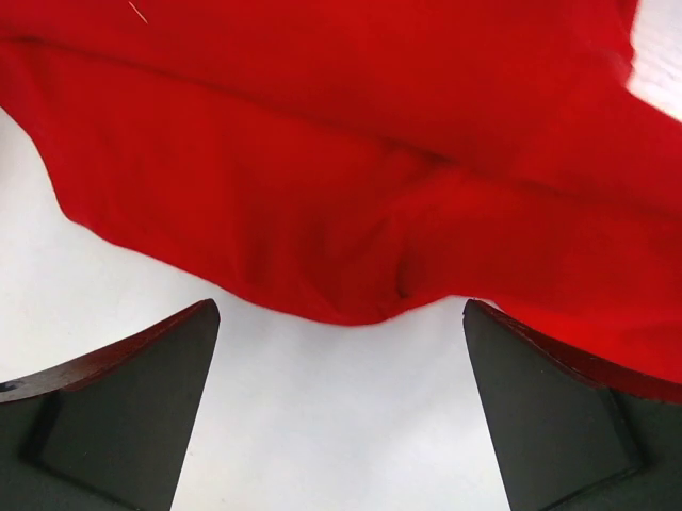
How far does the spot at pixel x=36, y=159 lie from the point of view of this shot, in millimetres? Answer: Along the camera's viewing axis, the spot at pixel x=36, y=159 is 207 millimetres out.
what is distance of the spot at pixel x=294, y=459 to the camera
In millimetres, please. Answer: The camera sees the spot at pixel x=294, y=459 at a depth of 233 millimetres.
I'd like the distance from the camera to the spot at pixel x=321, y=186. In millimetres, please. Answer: The spot at pixel x=321, y=186 is at a depth of 178 millimetres.
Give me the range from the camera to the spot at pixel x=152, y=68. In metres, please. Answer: Looking through the camera, the spot at pixel x=152, y=68 is about 0.173 metres away.
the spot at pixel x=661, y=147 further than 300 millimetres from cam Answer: No
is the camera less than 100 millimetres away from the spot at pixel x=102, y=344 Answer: No
